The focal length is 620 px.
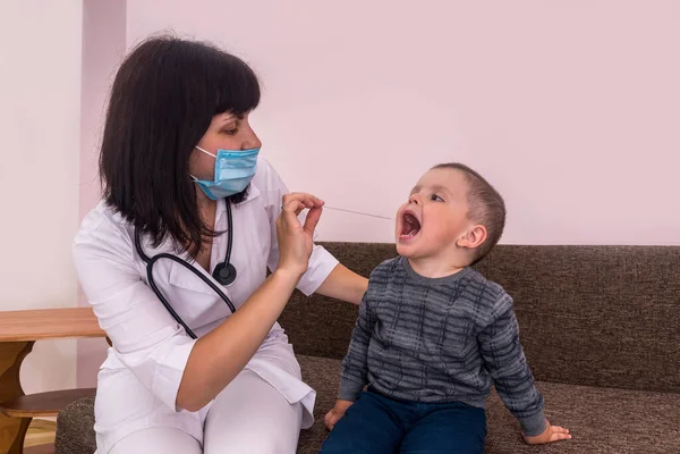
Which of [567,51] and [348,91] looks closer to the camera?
[567,51]

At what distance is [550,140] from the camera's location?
6.12 feet

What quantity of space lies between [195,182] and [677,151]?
1330 millimetres

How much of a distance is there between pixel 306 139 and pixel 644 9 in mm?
1173

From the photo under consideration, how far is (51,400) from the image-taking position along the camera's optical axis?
2.27m

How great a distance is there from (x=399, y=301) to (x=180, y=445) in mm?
494

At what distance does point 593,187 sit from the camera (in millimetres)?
1822

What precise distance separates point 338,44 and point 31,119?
150cm

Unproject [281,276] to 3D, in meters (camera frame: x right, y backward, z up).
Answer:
(-0.11, -1.14, -0.09)

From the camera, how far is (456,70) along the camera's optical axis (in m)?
2.00

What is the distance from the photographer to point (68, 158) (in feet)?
9.53

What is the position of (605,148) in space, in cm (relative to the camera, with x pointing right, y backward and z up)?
(78, -181, 23)

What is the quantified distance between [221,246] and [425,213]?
1.44 feet

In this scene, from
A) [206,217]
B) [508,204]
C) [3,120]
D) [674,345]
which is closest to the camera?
[206,217]

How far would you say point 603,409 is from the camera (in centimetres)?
144

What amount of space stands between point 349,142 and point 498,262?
73cm

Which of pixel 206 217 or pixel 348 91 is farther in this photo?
pixel 348 91

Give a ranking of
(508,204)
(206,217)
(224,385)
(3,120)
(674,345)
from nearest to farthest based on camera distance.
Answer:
(224,385) < (206,217) < (674,345) < (508,204) < (3,120)

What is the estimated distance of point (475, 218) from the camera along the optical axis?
4.17 feet

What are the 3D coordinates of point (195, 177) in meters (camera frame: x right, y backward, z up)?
(-0.30, -1.27, 0.10)

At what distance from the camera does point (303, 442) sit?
4.13 ft

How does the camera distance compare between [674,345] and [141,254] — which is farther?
[674,345]

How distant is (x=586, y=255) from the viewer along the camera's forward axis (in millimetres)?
1688
